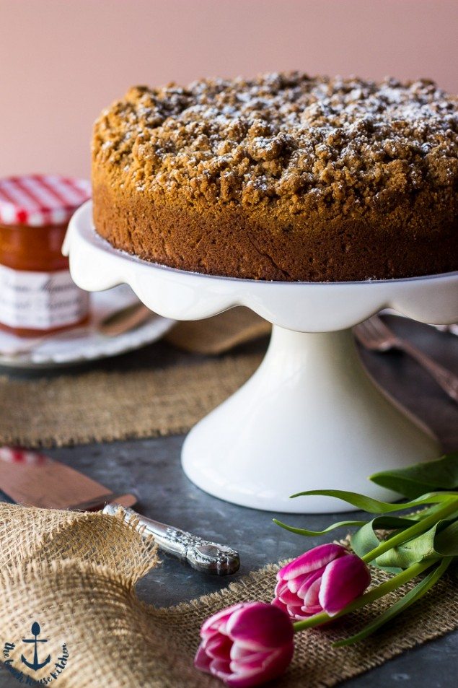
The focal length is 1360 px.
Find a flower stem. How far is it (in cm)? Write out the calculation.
Location: (366, 596)
Endpoints: (294, 631), (436, 562)
Span in the image = √((436 - 294)² + (631 - 562)²) = 158 px
True span ≈ 8.4 cm
Distance from the camera = focal length × true span / span in the image = 1360 × 8.4 / 158 = 72.3 cm
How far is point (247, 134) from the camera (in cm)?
82.7
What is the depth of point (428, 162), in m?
0.80
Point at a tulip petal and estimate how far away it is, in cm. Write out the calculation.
Location: (311, 560)
Endpoints: (279, 575), (344, 547)
Span in the image = √((344 - 279)² + (575 - 547)²) = 71 px
True span ≈ 3.8 cm
Distance from the camera = focal length × true span / span in the image = 1360 × 3.8 / 71 = 72.8 cm
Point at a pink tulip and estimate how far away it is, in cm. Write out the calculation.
Location: (246, 644)
Endpoints: (194, 660), (293, 630)
Span in the image = √((293 - 194)² + (660 - 630)²) = 103 px
True span ≈ 5.2 cm
Distance from the camera = focal length × true span / span in the image = 1360 × 5.2 / 103 = 68.7 cm
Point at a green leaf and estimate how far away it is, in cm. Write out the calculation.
Location: (398, 605)
Endpoints: (335, 647), (450, 562)
Span in the image = √((450 - 335)² + (647 - 562)²) = 143 px
True span ≈ 7.8 cm
Distance from the camera = focal length × true span / span in the image = 1360 × 7.8 / 143 = 74.2 cm
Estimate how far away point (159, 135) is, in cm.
83.9
